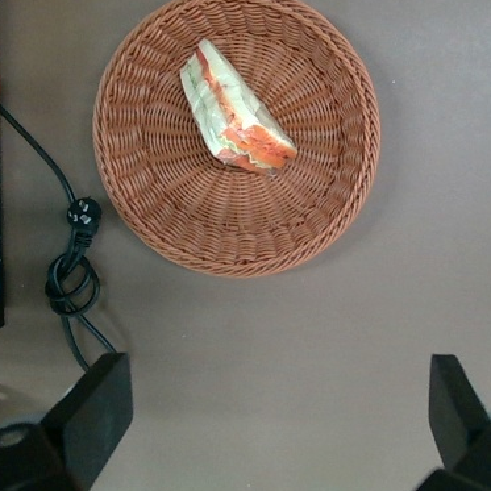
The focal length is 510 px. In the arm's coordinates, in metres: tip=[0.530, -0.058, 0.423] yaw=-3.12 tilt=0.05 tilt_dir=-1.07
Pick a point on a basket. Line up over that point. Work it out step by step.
Basket: at (332, 206)
Going straight down, the gripper lands at: (316, 201)
Error right in the image ≈ 0.016 m
Error up in the image ≈ -0.003 m
Image right, in the arm's axes = (cos(yaw), sin(yaw)) = (cos(-3.12), sin(-3.12)) = (-1.000, -0.022)
Image up, in the arm's axes = (-sin(yaw), cos(yaw)) = (0.022, -1.000)
Move = error right × image right + error up × image up = 0.016 × (-1.000, -0.022) + (-0.003) × (0.022, -1.000) = (-0.016, 0.003) m
Goal = tip + move = (0.530, -0.058) + (-0.016, 0.003) = (0.514, -0.055) m
Length of the move = √((-0.016)² + 0.003²) = 0.016 m
Lined up already (within 0.02 m)? 0.016 < 0.02, so yes
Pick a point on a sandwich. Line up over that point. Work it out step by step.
Sandwich: at (234, 124)
Going straight down, the gripper lands at: (316, 201)
Error right in the image ≈ -0.067 m
Error up in the image ≈ 0.081 m
Image right, in the arm's axes = (cos(yaw), sin(yaw)) = (cos(-3.12), sin(-3.12)) = (-1.000, -0.022)
Image up, in the arm's axes = (-sin(yaw), cos(yaw)) = (0.022, -1.000)
Move = error right × image right + error up × image up = -0.067 × (-1.000, -0.022) + 0.081 × (0.022, -1.000) = (0.069, -0.080) m
Goal = tip + move = (0.530, -0.058) + (0.069, -0.080) = (0.599, -0.138) m
Length of the move = √(0.069² + (-0.080)²) = 0.106 m
Lined up already (within 0.02 m)? 0.106 ≥ 0.02, so no
